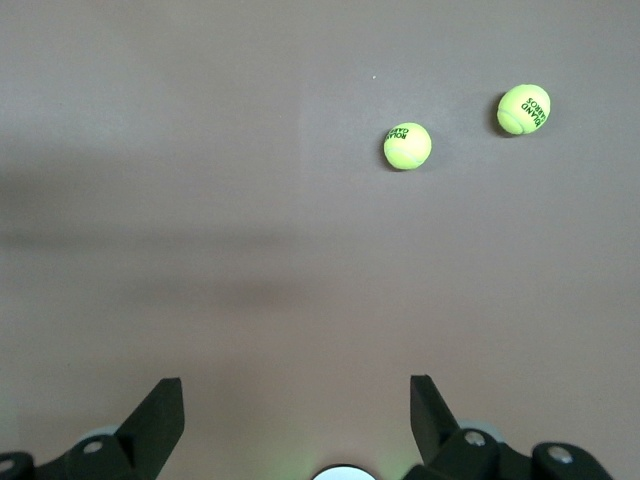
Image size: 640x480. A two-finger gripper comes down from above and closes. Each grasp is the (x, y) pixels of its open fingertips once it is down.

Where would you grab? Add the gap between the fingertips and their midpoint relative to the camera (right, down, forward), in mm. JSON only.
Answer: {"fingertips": [[396, 119], [415, 174]], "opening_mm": 86, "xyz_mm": [124, -140, 573]}

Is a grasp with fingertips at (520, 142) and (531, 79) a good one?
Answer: Yes

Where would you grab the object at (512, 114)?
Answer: [[512, 80], [528, 140]]

